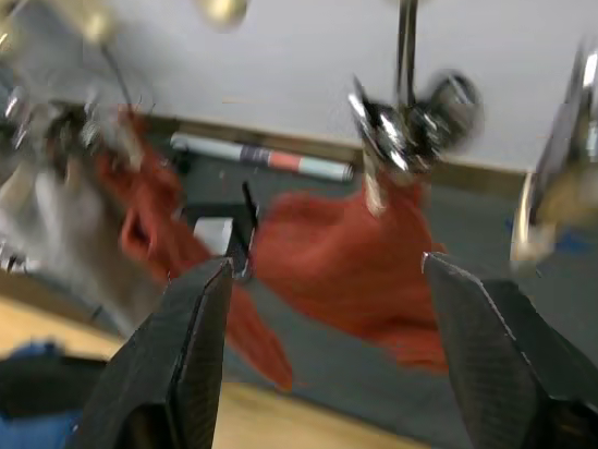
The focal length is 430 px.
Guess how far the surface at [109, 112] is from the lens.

About 18.0 centimeters from the camera.

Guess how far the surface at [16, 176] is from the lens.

About 18.3 centimeters from the camera.

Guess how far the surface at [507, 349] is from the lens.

About 6.8 centimeters from the camera.

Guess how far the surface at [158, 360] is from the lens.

About 6.4 centimeters from the camera.

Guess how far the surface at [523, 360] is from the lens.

About 6.4 centimeters from the camera.

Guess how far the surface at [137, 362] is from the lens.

About 6.4 centimeters from the camera.

